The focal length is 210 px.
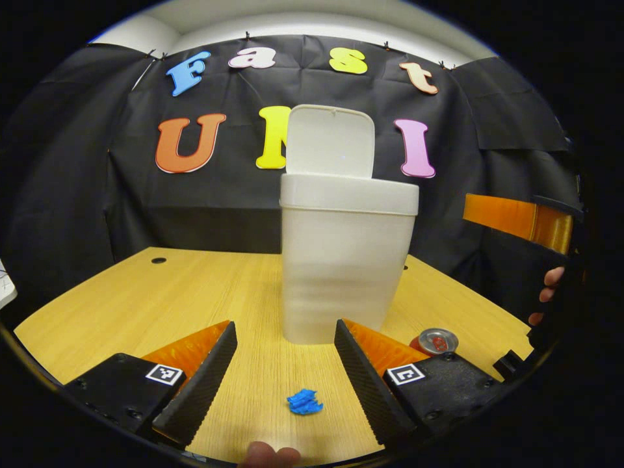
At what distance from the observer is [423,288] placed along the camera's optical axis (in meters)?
0.486

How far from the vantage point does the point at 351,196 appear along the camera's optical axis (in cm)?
23.2

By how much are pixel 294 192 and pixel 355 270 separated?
0.136 m

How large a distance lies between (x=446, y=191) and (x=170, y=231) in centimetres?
111.3

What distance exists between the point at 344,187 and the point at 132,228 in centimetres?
86.0

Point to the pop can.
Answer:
[433, 340]

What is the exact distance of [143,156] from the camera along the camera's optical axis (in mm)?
561

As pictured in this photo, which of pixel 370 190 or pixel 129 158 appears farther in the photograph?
pixel 129 158

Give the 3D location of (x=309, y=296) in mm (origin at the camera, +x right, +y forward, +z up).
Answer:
(-2, 267, -94)

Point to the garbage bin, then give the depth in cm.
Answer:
[346, 273], 26.3 cm

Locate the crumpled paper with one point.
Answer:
(305, 402)

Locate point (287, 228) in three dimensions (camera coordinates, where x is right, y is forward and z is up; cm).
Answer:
(-2.9, 25.0, 0.8)

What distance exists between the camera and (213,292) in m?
0.413

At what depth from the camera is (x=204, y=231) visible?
2.228 ft

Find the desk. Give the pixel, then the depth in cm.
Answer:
(137, 305), 28.6 cm

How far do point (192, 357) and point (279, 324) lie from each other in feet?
0.921

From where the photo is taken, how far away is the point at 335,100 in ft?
2.162

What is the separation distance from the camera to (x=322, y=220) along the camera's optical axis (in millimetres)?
238

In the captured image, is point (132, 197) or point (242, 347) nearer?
point (242, 347)

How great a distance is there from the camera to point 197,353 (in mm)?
84

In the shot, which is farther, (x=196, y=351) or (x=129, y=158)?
(x=129, y=158)
